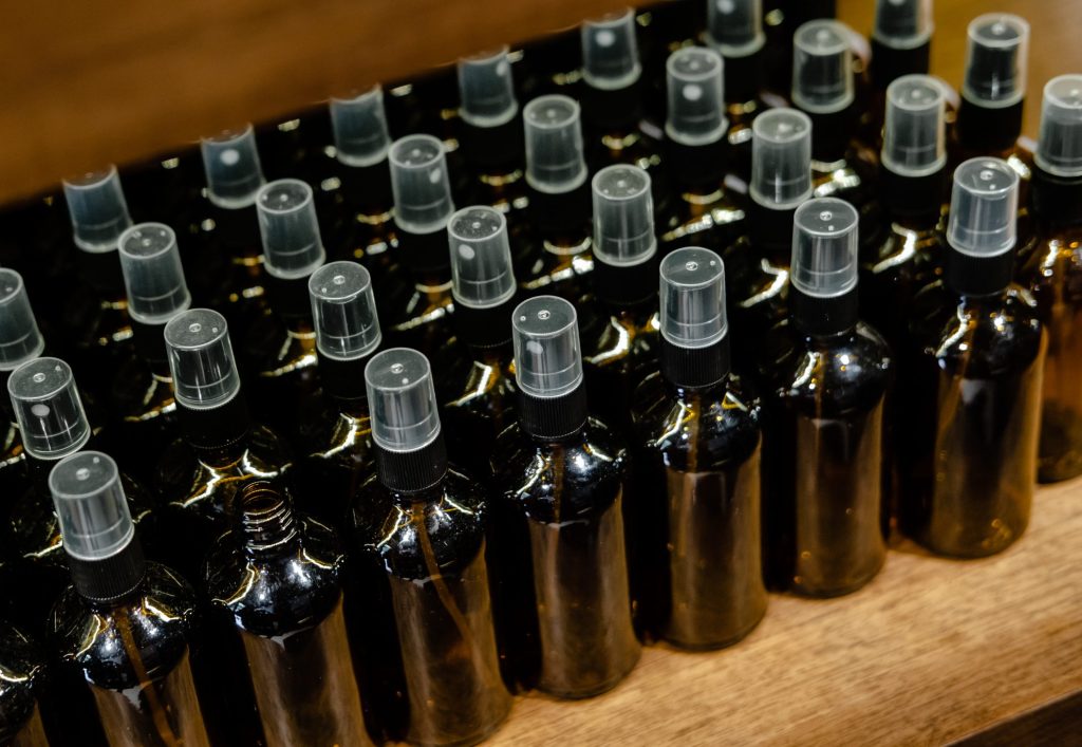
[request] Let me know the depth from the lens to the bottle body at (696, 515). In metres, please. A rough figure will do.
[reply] I'd estimate 0.88 m.
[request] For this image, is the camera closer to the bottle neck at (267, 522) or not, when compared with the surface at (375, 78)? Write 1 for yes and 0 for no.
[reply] 1
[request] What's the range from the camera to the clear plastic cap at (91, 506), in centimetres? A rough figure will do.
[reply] 78 cm, roughly.
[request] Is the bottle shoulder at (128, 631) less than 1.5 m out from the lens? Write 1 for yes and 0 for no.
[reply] 1
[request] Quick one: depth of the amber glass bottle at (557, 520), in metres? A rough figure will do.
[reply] Its depth is about 0.85 m.
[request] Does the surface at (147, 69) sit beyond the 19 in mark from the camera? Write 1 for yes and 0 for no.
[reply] 1
